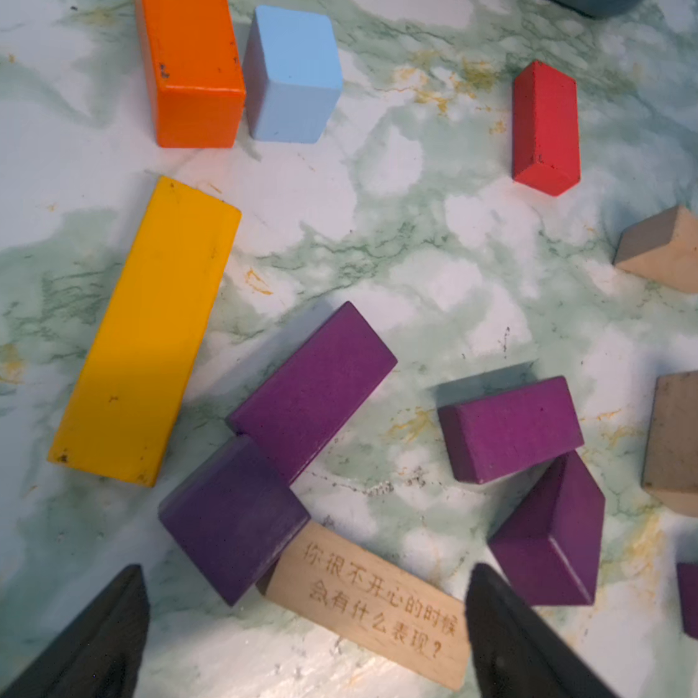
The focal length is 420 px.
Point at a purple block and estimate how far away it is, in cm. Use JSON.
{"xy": [297, 410], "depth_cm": 14.1}
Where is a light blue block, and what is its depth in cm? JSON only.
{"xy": [293, 63], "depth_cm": 14.9}
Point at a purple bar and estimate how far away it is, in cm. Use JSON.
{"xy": [508, 430], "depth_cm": 16.8}
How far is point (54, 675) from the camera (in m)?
0.06
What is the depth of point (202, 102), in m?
0.14
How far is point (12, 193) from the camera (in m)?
0.14
